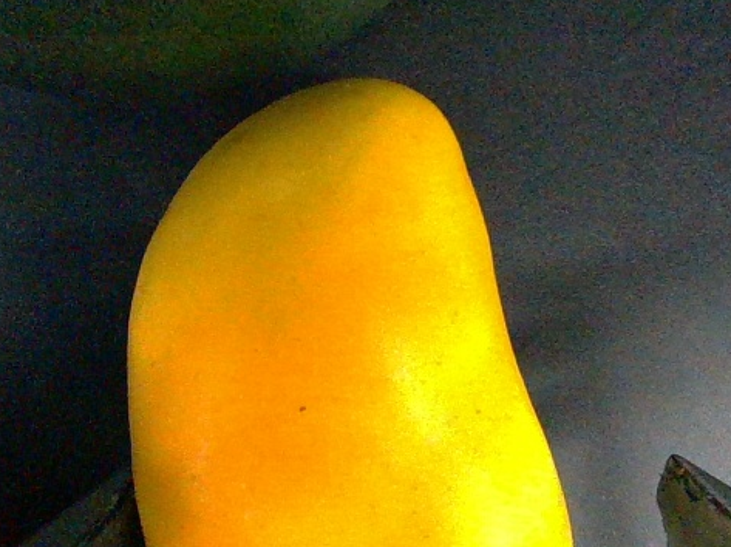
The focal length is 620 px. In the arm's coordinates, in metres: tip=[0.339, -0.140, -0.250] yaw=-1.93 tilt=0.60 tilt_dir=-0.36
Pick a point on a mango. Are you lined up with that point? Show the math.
Mango: at (343, 416)
Going straight down, the gripper lands at: (392, 469)
Gap right in the picture ~ -0.008 m
Gap up in the picture ~ 0.010 m
Picture right, in the arm's axes = (cos(yaw), sin(yaw)) = (cos(-1.93), sin(-1.93)) = (-0.352, -0.936)
Picture up, in the arm's axes = (-sin(yaw), cos(yaw)) = (0.936, -0.352)
Move = gap right * picture right + gap up * picture up = -0.008 * (-0.352, -0.936) + 0.010 * (0.936, -0.352) = (0.012, 0.004) m
New position = tip + move = (0.339, -0.140) + (0.012, 0.004) = (0.351, -0.136) m
Distance to move = sqrt(0.012**2 + 0.004**2) = 0.013 m
Lined up (within 0.02 m)? 0.013 < 0.02, so yes
